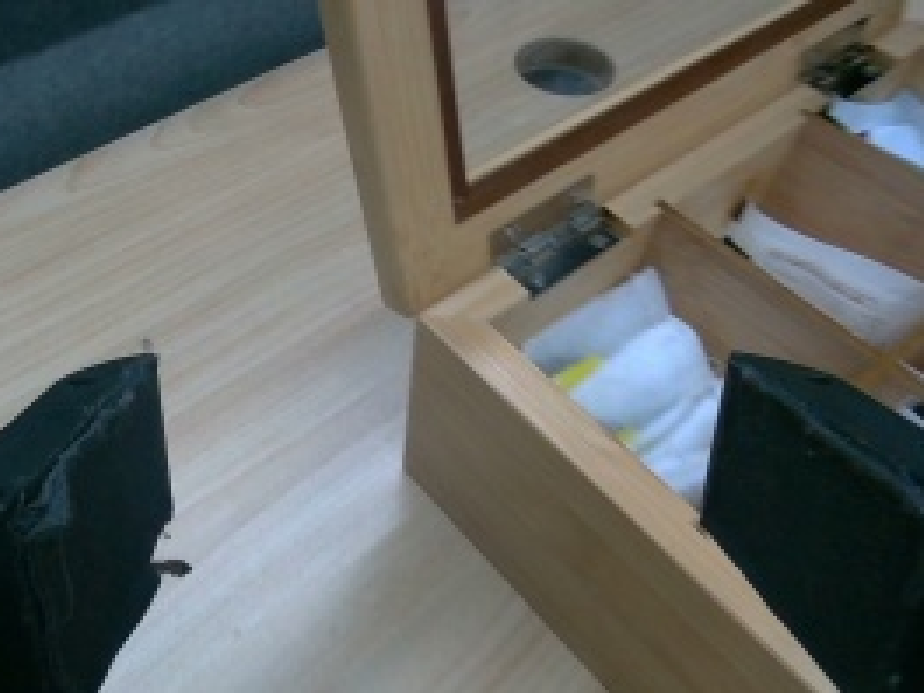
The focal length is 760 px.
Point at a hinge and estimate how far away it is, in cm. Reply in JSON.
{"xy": [561, 236], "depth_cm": 20.0}
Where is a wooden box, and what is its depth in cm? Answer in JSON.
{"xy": [705, 138], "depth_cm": 22.4}
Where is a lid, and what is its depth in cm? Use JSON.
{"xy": [526, 99], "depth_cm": 35.6}
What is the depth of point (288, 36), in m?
1.54
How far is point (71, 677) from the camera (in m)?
0.07
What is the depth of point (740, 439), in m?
0.08
